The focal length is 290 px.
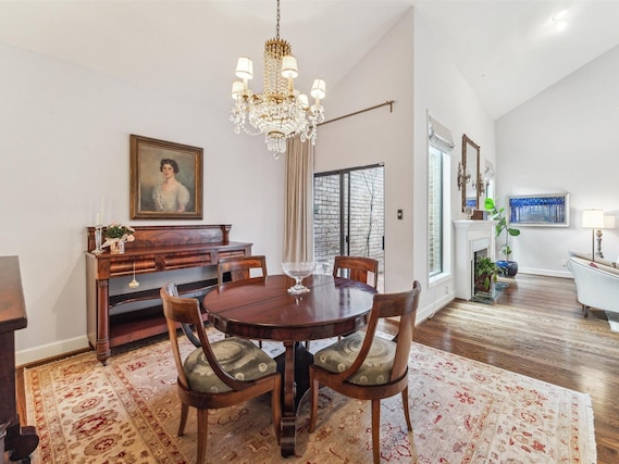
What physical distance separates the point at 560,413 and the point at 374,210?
2.75 metres

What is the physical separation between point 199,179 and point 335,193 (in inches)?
74.5

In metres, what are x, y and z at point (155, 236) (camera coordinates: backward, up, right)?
(-3.25, -0.05, -1.72)

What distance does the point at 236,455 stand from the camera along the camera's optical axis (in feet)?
5.10

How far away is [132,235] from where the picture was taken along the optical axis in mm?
2828

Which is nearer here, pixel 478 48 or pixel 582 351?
pixel 582 351

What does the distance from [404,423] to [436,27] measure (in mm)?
4390

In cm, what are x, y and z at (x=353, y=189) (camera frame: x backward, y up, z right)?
(-415, 62, 64)

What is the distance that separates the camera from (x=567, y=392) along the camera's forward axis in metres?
2.05

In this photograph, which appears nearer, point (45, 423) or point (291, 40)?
point (45, 423)

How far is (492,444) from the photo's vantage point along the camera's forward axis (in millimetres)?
1590

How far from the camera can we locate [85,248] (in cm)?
287

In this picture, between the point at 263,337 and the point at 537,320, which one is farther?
the point at 537,320

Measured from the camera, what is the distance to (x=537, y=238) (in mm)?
6398

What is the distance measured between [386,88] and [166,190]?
2922 millimetres

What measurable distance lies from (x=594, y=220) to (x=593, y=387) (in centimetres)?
472

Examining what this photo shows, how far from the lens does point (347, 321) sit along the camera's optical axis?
1.50m

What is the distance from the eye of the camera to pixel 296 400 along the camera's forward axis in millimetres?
1819

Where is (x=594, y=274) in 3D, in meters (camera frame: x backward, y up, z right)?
(-3.40, -0.52, 3.48)

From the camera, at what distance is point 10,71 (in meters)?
2.49

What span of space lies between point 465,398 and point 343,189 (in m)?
2.89

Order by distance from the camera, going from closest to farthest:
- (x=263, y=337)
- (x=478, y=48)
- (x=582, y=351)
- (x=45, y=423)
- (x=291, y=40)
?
1. (x=263, y=337)
2. (x=45, y=423)
3. (x=582, y=351)
4. (x=291, y=40)
5. (x=478, y=48)

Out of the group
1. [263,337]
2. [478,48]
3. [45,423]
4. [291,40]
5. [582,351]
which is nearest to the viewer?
[263,337]
